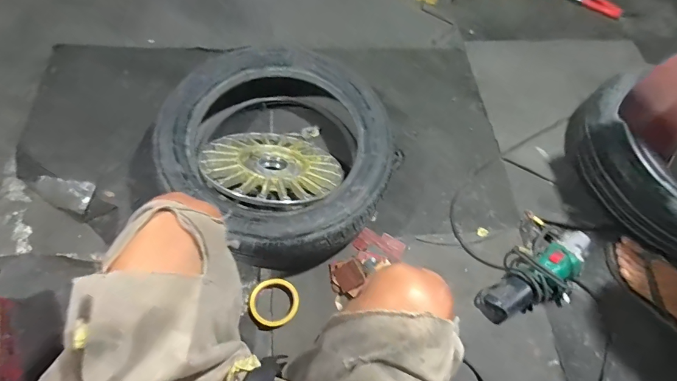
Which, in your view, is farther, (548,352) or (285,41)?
(285,41)

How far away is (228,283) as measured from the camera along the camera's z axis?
48.1 centimetres

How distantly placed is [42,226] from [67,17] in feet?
2.756

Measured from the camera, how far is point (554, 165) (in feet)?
3.263

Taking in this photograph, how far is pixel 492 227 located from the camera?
2.972 ft

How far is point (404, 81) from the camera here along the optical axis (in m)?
1.061

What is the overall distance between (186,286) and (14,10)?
49.42 inches

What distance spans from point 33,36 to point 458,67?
1324mm

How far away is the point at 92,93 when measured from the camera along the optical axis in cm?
101.7

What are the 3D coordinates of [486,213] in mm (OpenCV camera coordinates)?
(371, 57, 925)

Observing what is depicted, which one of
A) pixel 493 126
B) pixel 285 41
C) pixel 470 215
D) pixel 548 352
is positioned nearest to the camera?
pixel 548 352

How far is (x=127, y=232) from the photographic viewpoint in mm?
418

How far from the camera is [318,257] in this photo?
801mm

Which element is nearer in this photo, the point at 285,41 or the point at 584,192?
the point at 584,192

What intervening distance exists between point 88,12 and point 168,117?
884mm

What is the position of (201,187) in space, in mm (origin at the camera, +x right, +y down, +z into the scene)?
(-264, -6, 712)

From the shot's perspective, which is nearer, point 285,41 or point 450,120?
point 450,120

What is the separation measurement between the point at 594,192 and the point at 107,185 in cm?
118.3

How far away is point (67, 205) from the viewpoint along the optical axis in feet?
2.715

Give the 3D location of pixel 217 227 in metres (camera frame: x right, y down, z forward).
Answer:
(-0.146, 0.044, 0.444)

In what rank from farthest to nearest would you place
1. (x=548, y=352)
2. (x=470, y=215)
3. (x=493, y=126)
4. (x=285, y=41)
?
(x=285, y=41), (x=493, y=126), (x=470, y=215), (x=548, y=352)

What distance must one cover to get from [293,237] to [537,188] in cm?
67.8

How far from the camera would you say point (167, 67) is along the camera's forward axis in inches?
44.94
